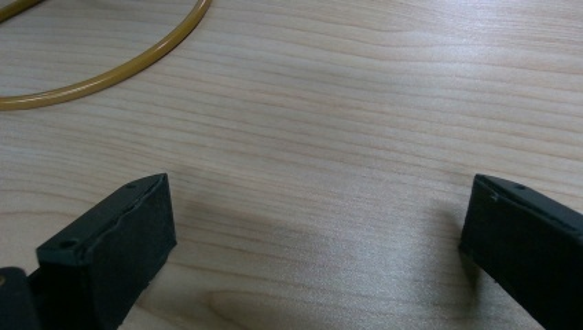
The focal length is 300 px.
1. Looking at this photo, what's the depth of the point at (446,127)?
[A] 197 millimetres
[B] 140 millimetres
[B] 140 millimetres
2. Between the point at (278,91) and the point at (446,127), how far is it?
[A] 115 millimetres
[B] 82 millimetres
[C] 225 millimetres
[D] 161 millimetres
[B] 82 millimetres
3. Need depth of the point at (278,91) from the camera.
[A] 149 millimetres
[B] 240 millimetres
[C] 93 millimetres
[A] 149 millimetres
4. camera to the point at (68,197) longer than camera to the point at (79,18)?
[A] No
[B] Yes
[A] No
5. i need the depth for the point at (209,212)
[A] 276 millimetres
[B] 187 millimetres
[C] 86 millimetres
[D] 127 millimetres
[D] 127 millimetres
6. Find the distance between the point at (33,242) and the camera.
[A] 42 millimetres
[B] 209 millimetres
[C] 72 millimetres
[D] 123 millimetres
[D] 123 millimetres
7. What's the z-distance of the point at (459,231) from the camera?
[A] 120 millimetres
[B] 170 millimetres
[A] 120 millimetres
